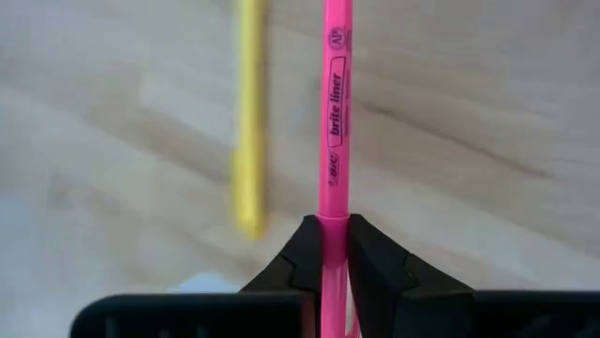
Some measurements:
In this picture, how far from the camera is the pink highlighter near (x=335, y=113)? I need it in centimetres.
About 9.5 cm.
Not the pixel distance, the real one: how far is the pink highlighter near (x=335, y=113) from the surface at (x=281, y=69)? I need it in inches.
About 2.1 in.
